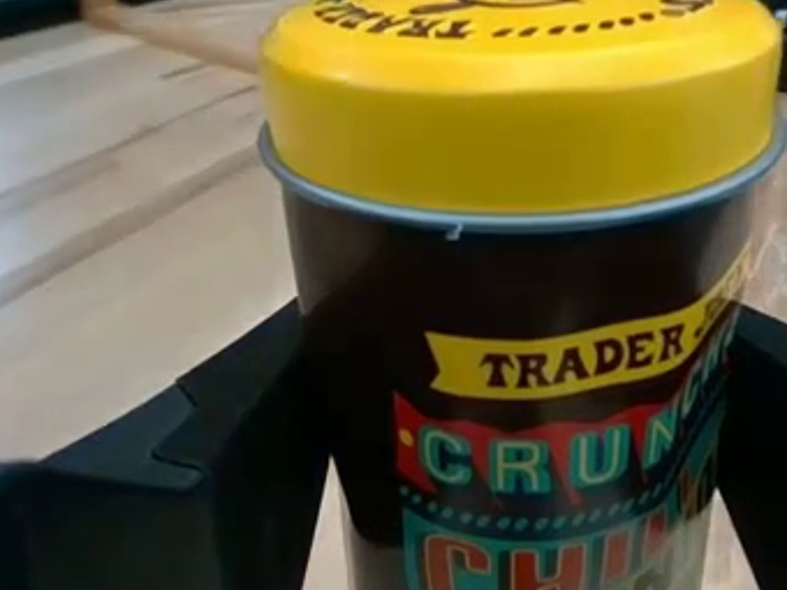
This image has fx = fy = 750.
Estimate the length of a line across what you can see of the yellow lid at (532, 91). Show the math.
True span ≈ 4.5 cm
Endpoints: (265, 91), (776, 91)
Span in pixels = 776 - 265 = 511 px
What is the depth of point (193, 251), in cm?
27.9
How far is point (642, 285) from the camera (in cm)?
6.4
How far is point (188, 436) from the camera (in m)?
0.06
